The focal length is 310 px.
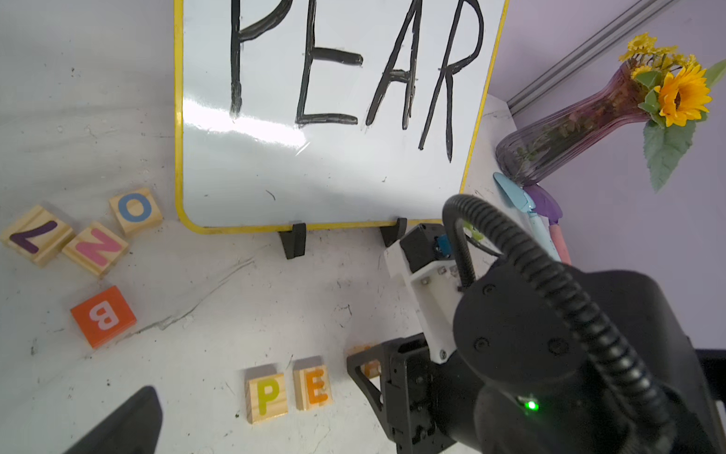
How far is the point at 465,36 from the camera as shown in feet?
1.20

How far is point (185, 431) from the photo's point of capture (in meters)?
0.21

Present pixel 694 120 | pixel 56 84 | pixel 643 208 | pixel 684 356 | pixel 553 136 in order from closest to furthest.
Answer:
1. pixel 684 356
2. pixel 56 84
3. pixel 694 120
4. pixel 553 136
5. pixel 643 208

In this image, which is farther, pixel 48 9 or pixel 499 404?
pixel 48 9

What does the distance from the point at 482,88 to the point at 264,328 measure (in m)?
0.36

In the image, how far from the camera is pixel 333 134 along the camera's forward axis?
30.2 centimetres

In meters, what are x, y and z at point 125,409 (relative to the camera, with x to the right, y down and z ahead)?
(-0.062, 0.044, 0.073)

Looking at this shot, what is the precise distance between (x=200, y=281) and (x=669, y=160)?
0.65 metres

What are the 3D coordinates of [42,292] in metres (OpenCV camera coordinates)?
(-0.224, 0.043, 0.191)

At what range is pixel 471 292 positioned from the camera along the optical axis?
16.2cm

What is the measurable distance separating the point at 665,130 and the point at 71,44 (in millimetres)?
738

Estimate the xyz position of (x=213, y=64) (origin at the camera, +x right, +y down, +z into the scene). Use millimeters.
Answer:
(-113, -115, 223)

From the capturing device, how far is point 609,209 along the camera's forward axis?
71.4cm

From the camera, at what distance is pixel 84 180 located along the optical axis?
228 millimetres

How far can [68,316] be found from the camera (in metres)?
0.20

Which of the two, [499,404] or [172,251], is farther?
[172,251]

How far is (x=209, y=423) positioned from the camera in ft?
0.74

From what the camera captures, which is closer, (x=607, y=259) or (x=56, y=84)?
(x=56, y=84)

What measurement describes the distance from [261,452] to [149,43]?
1.265ft

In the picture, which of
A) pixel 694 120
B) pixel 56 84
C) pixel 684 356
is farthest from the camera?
pixel 694 120

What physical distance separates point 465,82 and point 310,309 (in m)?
0.30

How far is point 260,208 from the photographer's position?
27.7 centimetres

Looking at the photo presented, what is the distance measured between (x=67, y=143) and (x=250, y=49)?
169 mm
